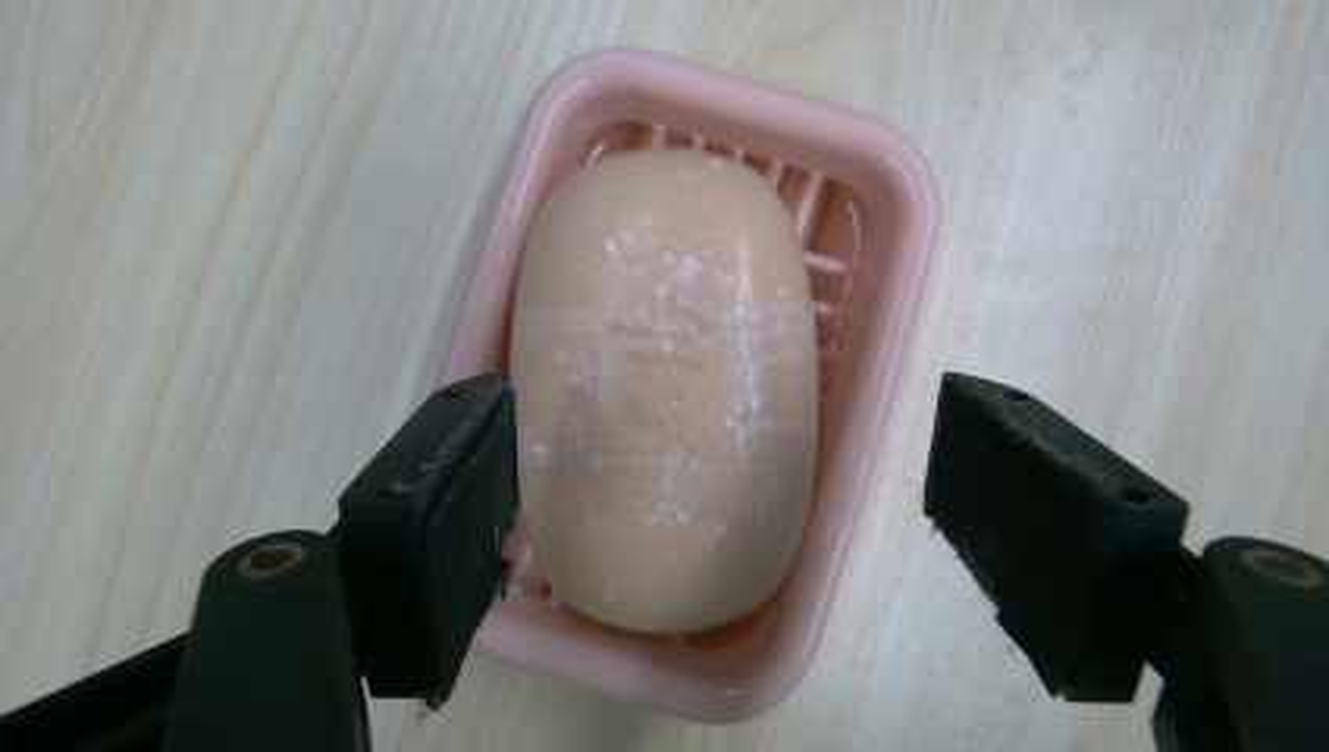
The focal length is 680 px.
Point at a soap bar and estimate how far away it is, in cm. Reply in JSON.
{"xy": [662, 308], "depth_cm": 11.8}
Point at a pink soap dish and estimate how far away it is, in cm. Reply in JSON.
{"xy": [628, 101], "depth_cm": 14.1}
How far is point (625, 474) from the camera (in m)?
0.117
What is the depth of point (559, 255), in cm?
12.3
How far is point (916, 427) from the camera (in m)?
0.162
